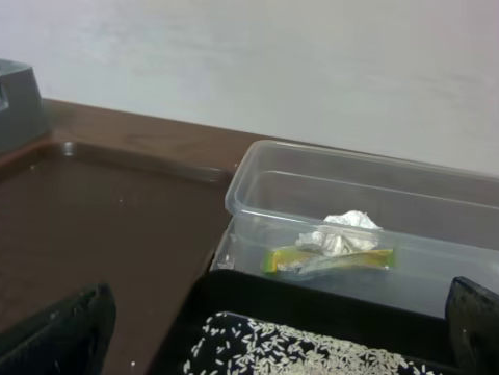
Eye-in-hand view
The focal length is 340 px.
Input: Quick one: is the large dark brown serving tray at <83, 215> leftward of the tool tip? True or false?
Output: true
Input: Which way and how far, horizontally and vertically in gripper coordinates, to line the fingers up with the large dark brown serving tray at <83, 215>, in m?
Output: left by 0.211 meters, down by 0.112 meters
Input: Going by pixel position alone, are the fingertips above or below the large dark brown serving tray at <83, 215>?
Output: below
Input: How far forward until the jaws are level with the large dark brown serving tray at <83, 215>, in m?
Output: 0.250 meters
